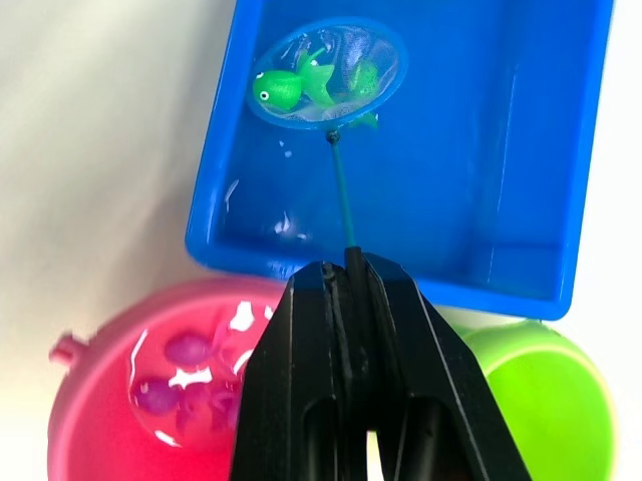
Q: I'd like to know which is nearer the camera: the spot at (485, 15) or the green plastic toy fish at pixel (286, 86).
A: The green plastic toy fish at pixel (286, 86), I think.
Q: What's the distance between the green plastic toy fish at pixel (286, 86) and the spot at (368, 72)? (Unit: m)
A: Roughly 0.041 m.
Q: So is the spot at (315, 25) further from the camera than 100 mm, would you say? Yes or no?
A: Yes.
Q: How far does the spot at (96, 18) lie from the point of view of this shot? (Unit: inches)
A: Maybe 7.6 in.
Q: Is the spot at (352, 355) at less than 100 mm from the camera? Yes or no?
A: Yes.
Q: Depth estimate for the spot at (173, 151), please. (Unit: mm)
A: Estimated at 198 mm.
